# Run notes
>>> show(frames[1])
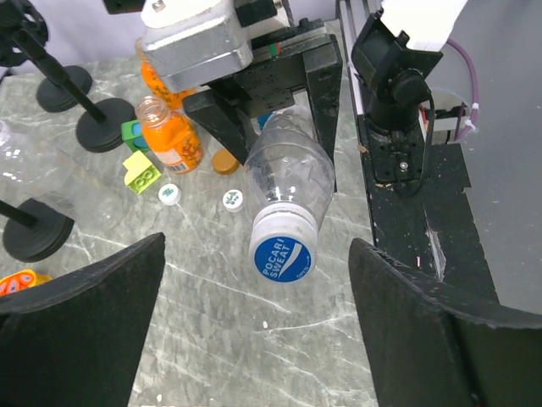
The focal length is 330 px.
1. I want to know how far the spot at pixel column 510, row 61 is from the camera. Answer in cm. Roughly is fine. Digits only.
48
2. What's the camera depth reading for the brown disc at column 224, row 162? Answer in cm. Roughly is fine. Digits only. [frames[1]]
48
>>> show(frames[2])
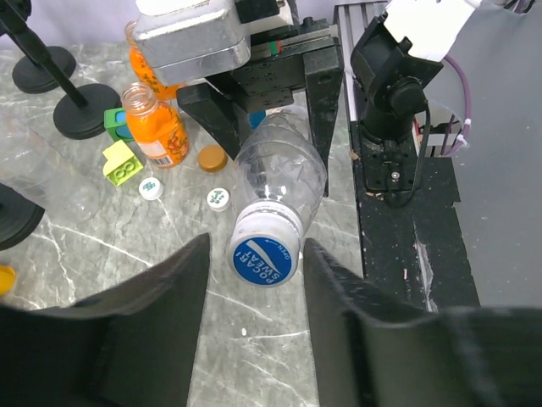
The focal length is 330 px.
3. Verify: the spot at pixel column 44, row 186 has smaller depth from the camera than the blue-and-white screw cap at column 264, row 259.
No
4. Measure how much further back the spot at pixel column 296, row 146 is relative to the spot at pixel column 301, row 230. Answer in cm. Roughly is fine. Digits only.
3
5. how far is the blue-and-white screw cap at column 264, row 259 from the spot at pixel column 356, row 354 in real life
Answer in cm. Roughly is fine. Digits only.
8
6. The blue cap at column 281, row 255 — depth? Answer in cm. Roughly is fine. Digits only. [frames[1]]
14
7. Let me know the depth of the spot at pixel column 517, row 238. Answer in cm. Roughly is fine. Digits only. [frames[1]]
37
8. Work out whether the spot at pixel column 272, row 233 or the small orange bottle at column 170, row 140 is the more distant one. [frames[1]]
small orange bottle at column 170, row 140
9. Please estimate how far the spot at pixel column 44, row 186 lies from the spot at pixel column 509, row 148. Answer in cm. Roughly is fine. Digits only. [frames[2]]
57
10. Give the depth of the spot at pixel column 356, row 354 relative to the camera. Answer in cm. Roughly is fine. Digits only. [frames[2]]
5
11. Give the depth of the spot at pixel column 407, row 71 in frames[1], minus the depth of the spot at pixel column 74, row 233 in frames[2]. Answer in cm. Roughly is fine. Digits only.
-10
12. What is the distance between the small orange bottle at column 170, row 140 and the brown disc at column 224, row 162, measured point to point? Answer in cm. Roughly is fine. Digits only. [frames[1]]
8
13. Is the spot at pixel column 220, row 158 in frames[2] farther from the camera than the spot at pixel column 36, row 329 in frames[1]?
Yes
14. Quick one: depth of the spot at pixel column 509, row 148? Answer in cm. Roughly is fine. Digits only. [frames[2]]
43
